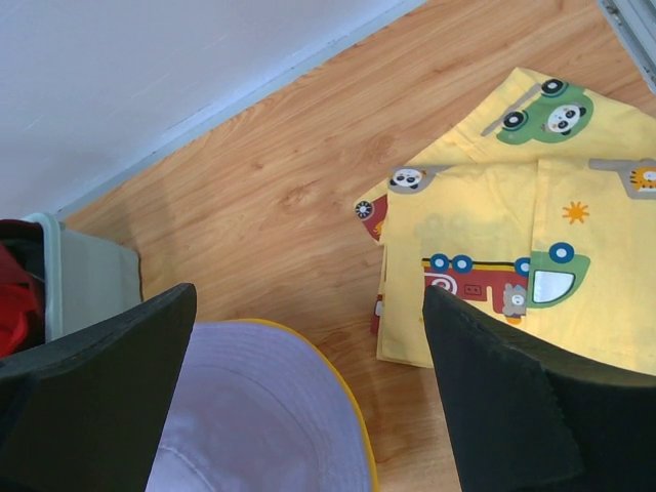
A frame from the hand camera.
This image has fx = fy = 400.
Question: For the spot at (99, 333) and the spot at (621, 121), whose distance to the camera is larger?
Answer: spot at (621, 121)

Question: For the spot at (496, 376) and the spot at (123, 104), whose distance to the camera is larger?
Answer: spot at (123, 104)

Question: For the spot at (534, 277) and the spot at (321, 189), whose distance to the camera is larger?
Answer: spot at (321, 189)

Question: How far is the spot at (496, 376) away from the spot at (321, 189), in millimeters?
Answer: 402

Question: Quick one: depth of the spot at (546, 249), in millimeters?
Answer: 347

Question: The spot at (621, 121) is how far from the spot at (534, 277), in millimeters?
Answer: 156

